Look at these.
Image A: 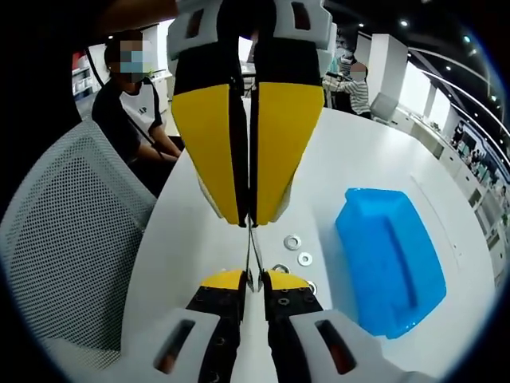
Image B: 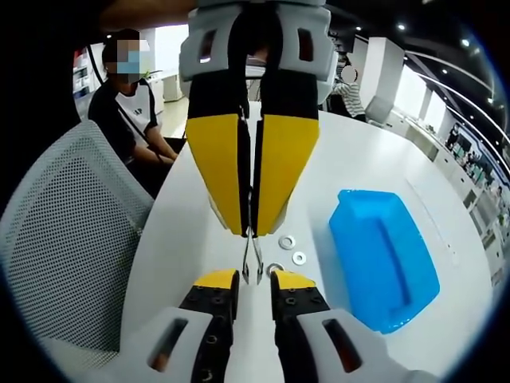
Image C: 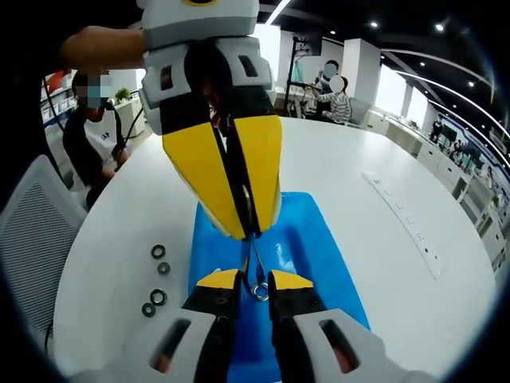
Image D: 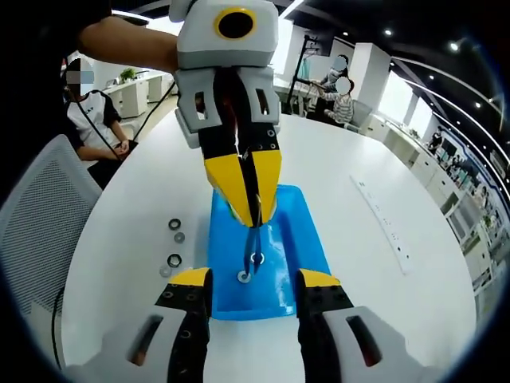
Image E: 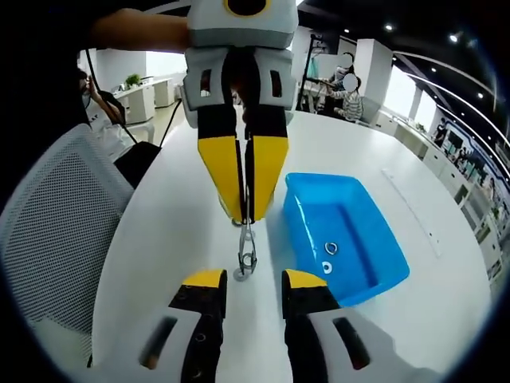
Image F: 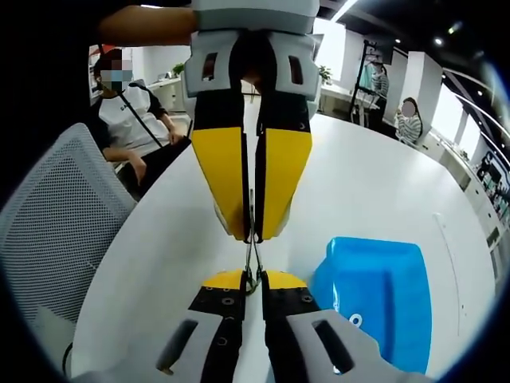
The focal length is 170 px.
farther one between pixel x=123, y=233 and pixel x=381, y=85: Pixel x=381, y=85
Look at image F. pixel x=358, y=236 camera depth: 18.5 cm
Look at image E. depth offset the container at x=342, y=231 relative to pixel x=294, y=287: 13.0 cm
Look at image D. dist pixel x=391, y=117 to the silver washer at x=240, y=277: 559.3 cm
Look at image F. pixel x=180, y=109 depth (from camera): 279.7 cm
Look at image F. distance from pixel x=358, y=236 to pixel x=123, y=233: 30.3 cm
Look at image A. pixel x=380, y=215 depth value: 20.2 cm
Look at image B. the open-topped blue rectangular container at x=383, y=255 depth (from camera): 17.4 cm
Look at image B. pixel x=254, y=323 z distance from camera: 12.2 cm
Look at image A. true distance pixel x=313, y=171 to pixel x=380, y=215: 13.6 cm
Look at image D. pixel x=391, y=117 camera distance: 333.0 cm
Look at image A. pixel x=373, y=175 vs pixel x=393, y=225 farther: Pixel x=373, y=175
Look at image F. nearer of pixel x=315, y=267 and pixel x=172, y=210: Pixel x=315, y=267
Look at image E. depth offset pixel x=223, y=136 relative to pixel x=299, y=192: -14.4 cm
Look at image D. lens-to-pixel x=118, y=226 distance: 19.2 cm
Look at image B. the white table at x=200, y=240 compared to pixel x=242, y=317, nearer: Pixel x=242, y=317
